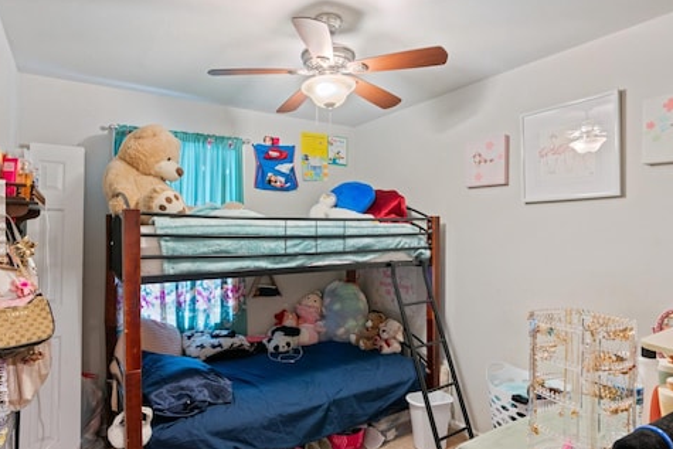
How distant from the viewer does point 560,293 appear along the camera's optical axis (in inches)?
91.7

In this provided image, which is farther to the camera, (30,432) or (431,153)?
(431,153)

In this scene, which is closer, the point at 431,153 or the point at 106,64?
the point at 106,64

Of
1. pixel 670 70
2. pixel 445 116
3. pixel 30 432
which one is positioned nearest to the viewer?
pixel 670 70

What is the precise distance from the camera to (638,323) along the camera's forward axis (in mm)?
2018

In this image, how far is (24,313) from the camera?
1.61 m

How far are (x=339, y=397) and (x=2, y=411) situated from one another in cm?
163

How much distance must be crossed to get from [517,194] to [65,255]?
2.78 m

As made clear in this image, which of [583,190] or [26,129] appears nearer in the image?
[583,190]

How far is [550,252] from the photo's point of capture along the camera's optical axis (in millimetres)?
2384

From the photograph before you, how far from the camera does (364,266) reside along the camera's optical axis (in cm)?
264

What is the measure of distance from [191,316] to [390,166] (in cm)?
201

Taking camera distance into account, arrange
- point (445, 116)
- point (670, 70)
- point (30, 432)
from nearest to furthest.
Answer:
point (670, 70) < point (30, 432) < point (445, 116)

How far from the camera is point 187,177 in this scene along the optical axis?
10.0ft

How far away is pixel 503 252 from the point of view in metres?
2.64

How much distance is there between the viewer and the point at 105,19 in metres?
1.99

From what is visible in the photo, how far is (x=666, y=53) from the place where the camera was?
1948 mm

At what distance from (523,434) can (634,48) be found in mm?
1943

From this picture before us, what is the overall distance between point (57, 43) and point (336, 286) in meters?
2.53

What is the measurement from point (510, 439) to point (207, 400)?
160cm

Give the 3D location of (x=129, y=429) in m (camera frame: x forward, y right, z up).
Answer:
(1.82, -0.94, -0.94)

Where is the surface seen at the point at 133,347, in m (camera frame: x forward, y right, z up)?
(1.87, -0.94, -0.57)

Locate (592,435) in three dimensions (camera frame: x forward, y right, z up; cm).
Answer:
(100, 64, -53)
